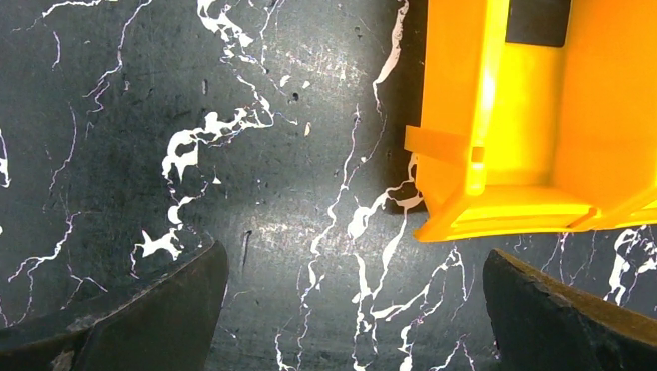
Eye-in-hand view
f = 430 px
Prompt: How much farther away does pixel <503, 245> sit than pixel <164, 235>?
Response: 0.051 metres

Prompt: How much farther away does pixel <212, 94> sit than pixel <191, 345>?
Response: 0.109 metres

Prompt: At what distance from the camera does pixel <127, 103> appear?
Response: 0.222 metres

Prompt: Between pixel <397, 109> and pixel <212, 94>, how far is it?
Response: 0.102 metres

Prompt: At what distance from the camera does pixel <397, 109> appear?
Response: 0.253 metres

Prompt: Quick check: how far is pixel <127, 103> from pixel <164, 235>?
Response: 0.070 metres

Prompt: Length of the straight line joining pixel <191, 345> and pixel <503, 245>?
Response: 0.231 metres

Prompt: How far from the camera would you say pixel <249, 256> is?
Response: 0.250 metres

